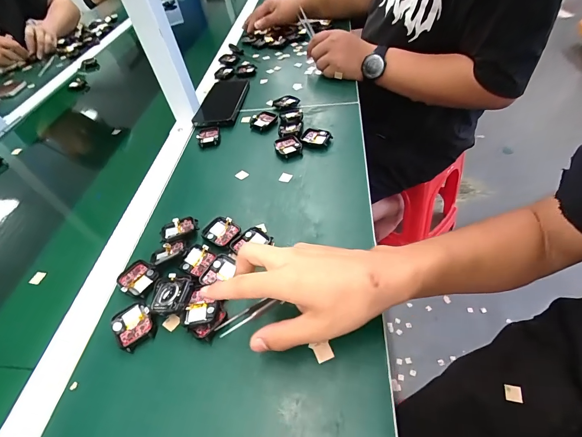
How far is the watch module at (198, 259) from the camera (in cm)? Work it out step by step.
Edges: (208, 246), (186, 273)
Actual size ≈ 4.1 cm
Size in pixels = √((208 − 186)² + (273 − 246)²) = 35 px
Focal length ≈ 310 px
Distance = focal length × actual size / size in pixels = 310 × 4.1 / 35 = 36.3 cm
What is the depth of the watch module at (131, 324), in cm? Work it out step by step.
Edges: (115, 337), (152, 315)
Actual size ≈ 4.4 cm
Size in pixels = √((152 − 115)² + (337 − 315)²) = 43 px
Distance = focal length × actual size / size in pixels = 310 × 4.4 / 43 = 31.7 cm
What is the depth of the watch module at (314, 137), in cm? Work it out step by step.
Edges: (301, 136), (332, 138)
Actual size ≈ 4.9 cm
Size in pixels = √((332 − 301)² + (138 − 136)²) = 31 px
Distance = focal length × actual size / size in pixels = 310 × 4.9 / 31 = 49.0 cm
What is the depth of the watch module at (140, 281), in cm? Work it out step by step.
Edges: (147, 262), (126, 294)
Actual size ≈ 4.3 cm
Size in pixels = √((147 − 126)² + (294 − 262)²) = 38 px
Distance = focal length × actual size / size in pixels = 310 × 4.3 / 38 = 35.1 cm
